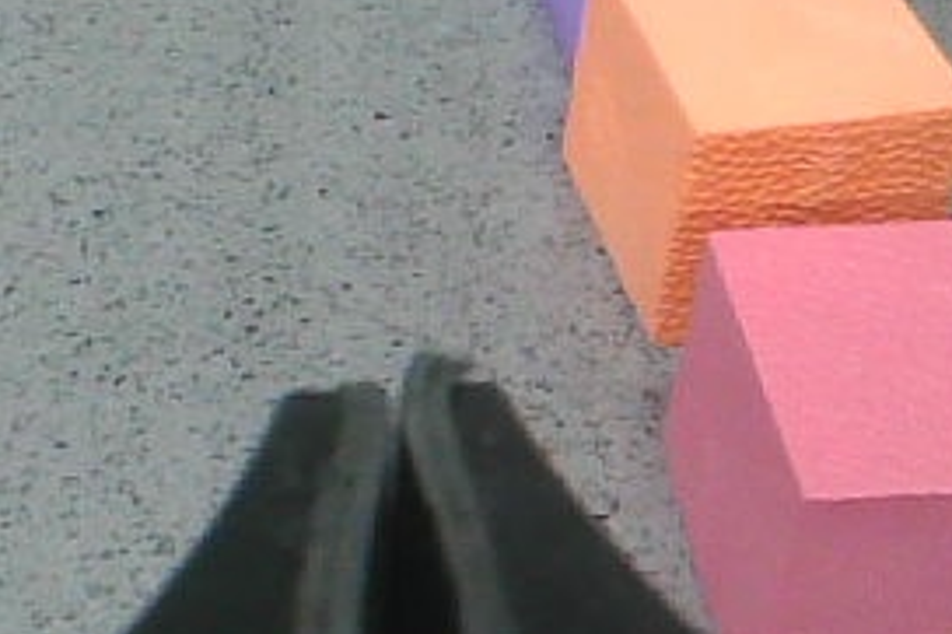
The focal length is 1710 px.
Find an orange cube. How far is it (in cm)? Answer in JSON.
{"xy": [761, 82], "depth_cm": 33.6}
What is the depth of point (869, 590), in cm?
27.4
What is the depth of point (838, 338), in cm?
28.4
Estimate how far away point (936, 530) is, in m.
0.265
